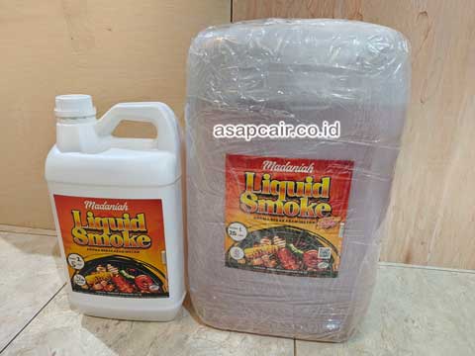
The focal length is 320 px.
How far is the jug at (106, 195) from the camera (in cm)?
49.0
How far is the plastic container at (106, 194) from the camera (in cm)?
49.0
